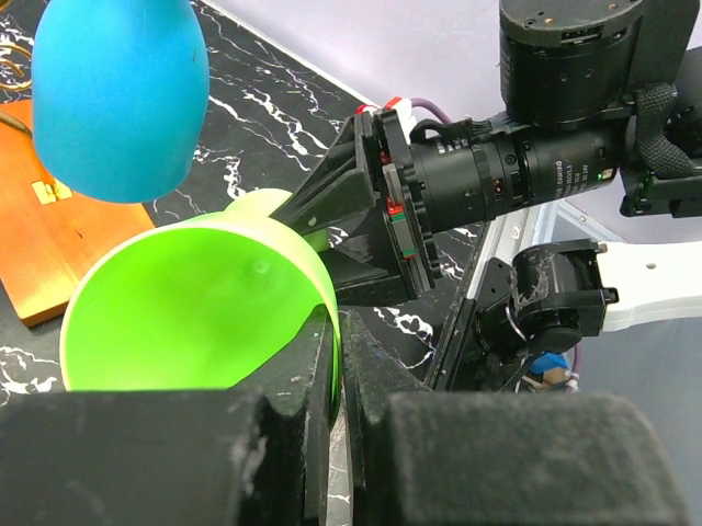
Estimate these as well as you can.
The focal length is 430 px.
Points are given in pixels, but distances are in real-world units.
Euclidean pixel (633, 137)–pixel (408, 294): 13.9cm
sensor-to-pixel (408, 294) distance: 24.5cm
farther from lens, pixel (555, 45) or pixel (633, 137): Pixel (633, 137)
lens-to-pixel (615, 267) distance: 34.6cm
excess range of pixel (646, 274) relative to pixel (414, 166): 9.9cm
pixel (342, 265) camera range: 24.8cm
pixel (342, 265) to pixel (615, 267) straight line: 24.3cm
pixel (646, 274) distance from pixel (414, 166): 23.3cm
